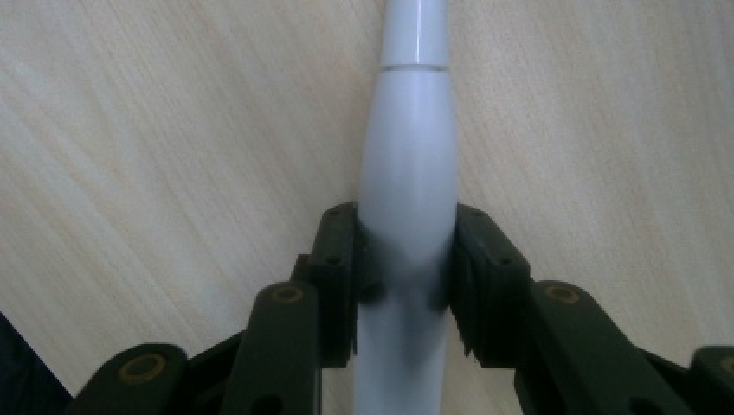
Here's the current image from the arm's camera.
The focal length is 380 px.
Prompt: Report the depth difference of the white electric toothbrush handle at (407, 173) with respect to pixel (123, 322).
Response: around -4.2 cm

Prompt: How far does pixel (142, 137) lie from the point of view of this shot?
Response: around 10.6 cm

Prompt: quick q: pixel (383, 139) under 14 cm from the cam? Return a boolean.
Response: true

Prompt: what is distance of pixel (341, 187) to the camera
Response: around 10.9 cm

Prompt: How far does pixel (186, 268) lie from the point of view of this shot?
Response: around 11.7 cm

